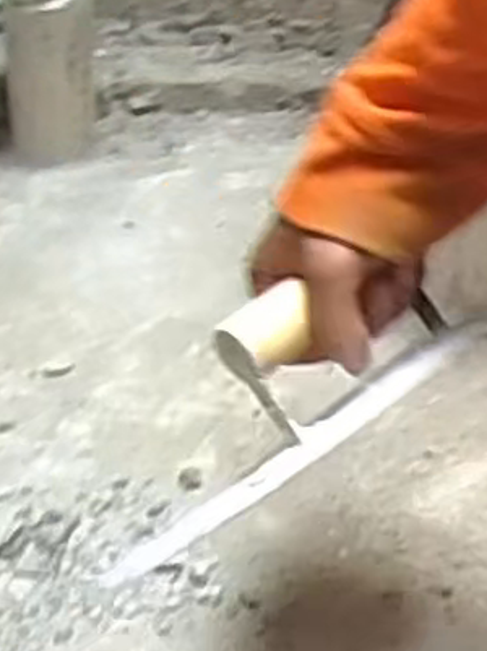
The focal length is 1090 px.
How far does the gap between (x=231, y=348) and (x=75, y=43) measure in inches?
28.21

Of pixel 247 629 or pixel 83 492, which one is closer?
pixel 247 629

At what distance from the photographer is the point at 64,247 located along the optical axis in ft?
3.385

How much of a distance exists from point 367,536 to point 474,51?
0.351m

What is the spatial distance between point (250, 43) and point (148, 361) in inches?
25.74

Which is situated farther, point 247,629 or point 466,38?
point 247,629

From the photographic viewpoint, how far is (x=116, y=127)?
128.6 centimetres

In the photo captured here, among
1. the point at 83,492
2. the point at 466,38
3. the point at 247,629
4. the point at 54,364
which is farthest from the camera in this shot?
the point at 54,364

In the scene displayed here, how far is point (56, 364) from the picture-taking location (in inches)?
33.76

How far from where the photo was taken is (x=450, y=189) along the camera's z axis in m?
0.496

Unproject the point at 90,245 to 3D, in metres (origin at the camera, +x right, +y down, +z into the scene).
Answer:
(-0.145, -0.076, 1.034)

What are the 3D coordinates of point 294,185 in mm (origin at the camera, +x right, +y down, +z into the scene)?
(24, -65, 504)

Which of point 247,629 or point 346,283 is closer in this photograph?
point 346,283

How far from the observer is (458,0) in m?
0.441

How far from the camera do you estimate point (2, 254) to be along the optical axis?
3.355ft

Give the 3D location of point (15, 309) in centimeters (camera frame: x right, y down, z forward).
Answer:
(-19.3, -1.4, 93.1)

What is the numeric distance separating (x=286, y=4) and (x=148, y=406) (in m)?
0.734

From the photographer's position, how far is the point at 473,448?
77.3cm

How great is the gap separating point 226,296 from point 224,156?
318 mm

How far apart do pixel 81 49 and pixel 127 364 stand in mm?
426

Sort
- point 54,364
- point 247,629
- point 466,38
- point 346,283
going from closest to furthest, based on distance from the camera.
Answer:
point 466,38 → point 346,283 → point 247,629 → point 54,364

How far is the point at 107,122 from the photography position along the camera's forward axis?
1294mm

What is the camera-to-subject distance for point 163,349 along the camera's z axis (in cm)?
88.1
